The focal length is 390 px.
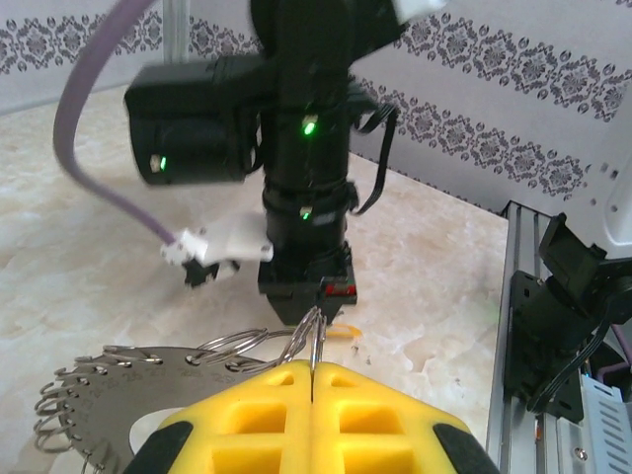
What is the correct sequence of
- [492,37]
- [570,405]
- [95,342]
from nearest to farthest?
[95,342]
[570,405]
[492,37]

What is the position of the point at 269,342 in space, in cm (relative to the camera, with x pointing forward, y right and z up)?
(36.2, -3.8, -9.5)

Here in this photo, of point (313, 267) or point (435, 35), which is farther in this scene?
point (435, 35)

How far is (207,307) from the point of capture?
36.5 cm

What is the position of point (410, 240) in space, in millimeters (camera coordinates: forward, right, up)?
(519, 135, 0)

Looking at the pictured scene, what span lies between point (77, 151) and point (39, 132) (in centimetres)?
7.0

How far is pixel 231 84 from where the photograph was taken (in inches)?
7.86

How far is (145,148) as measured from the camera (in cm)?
21.1

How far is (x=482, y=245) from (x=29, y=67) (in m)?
0.725

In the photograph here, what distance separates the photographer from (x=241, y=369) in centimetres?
12.1

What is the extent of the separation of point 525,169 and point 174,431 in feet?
2.322

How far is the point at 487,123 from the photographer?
63.3 cm

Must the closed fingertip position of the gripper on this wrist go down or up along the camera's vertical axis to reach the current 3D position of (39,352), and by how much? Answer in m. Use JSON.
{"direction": "down", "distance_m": 0.052}

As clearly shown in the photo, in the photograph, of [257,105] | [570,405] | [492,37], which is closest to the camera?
[257,105]

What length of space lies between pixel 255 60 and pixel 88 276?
0.269 metres

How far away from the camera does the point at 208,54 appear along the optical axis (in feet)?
2.626

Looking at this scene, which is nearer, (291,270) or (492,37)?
(291,270)

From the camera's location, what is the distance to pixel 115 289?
1.172 ft

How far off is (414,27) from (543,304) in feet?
1.527

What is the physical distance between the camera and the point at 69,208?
0.426 m

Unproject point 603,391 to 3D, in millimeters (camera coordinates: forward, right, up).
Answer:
(390, 299, -154)

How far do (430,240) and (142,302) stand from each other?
367 millimetres

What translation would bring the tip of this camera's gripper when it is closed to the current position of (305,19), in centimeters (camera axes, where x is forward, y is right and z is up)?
(7.3, -0.2, 13.0)

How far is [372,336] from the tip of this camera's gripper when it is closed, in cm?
30.0

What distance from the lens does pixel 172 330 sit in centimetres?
33.8

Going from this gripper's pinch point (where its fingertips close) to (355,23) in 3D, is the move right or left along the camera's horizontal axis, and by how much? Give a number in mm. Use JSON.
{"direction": "right", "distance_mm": 20}

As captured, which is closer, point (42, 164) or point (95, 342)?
point (95, 342)
